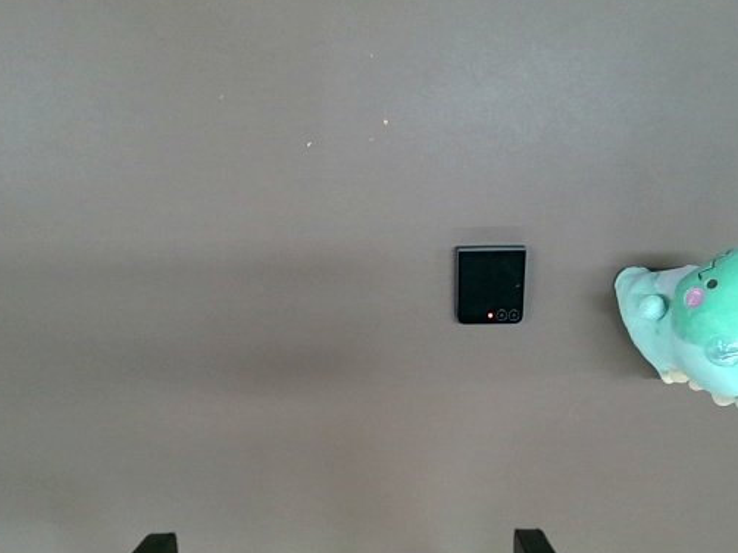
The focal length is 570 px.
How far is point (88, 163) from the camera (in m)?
0.592
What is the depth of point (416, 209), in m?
0.594
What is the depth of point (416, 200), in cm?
59.2
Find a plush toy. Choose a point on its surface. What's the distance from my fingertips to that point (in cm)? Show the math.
Where the fingertips would meet: at (346, 541), depth ≈ 16.4 cm
Plush toy: at (725, 325), depth ≈ 44.7 cm
Ahead = object depth - fingertip depth = 44.7 - 16.4 = 28.3 cm
Right of the fingertips ≈ 28.1 cm
Down from the fingertips ≈ -6.7 cm
Total distance = √(ahead² + right² + down²) = √(28.3² + 28.1² + (-6.7)²) = 40.4 cm
